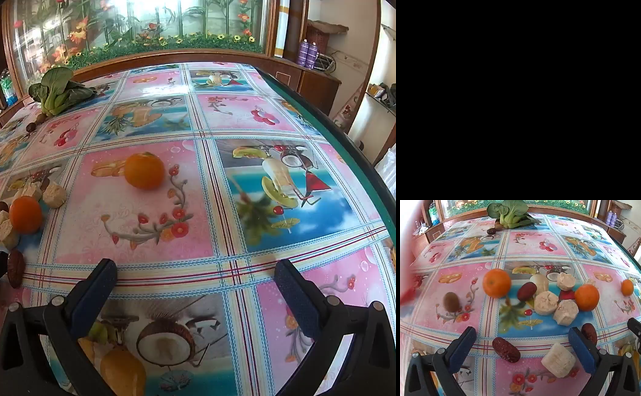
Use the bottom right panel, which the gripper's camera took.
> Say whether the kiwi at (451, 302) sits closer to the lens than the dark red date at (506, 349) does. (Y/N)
N
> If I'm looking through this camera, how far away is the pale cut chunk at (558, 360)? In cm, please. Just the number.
7.1
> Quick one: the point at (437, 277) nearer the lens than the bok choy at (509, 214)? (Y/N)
Y
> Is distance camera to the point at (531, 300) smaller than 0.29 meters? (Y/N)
Y
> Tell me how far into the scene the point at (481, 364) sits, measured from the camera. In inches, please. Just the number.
3.4
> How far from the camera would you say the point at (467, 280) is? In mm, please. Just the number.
150
